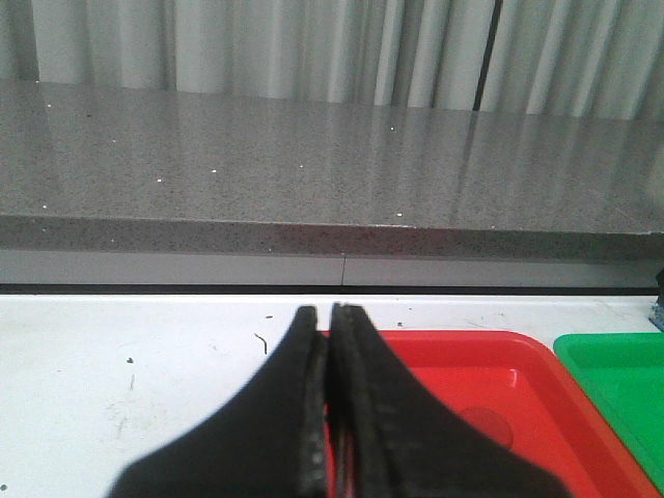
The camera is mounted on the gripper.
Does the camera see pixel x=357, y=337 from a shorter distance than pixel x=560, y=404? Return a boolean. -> True
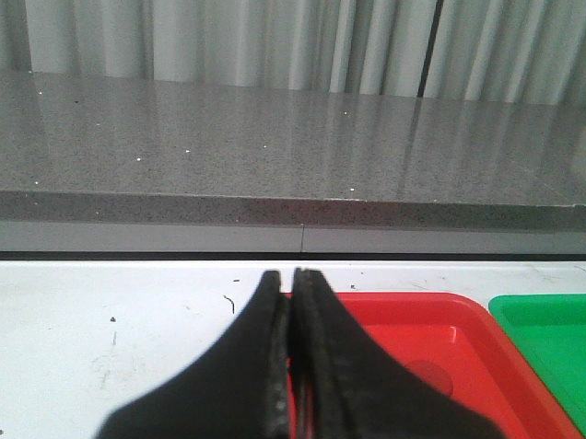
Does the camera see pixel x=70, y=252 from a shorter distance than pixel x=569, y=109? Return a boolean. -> True
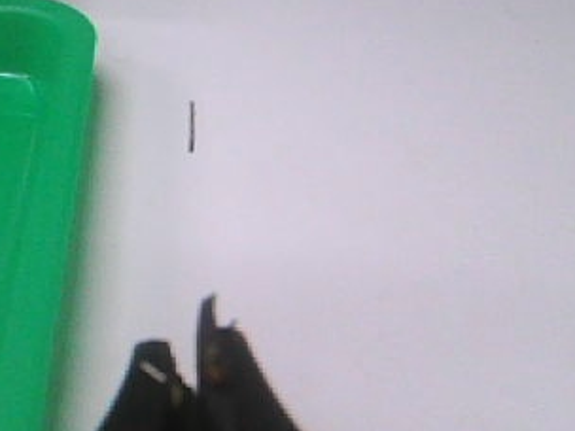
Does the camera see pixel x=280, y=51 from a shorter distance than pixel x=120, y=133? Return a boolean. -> False
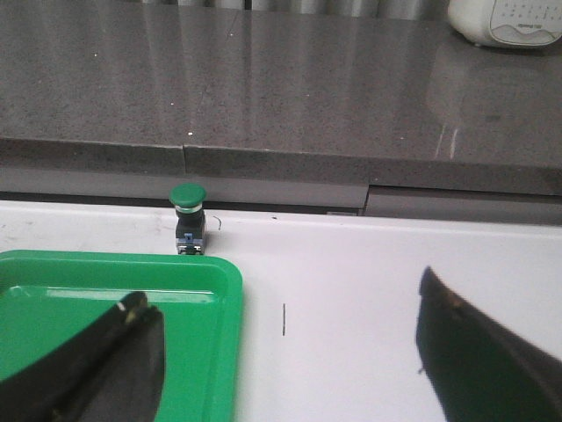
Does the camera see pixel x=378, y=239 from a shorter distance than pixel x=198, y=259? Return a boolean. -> False
